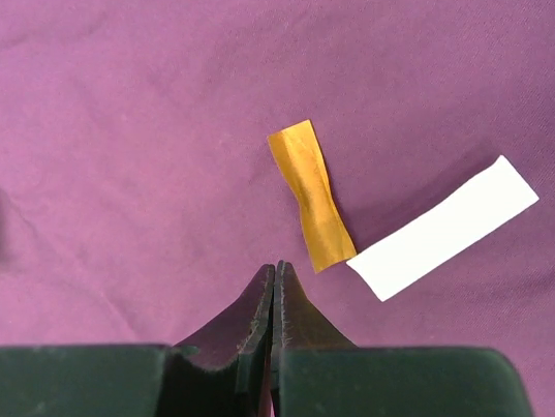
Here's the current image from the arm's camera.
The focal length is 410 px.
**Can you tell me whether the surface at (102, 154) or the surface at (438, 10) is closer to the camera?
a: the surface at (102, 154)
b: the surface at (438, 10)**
b

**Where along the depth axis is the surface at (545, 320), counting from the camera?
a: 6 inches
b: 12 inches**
a

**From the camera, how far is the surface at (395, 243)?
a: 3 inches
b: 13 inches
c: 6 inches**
c

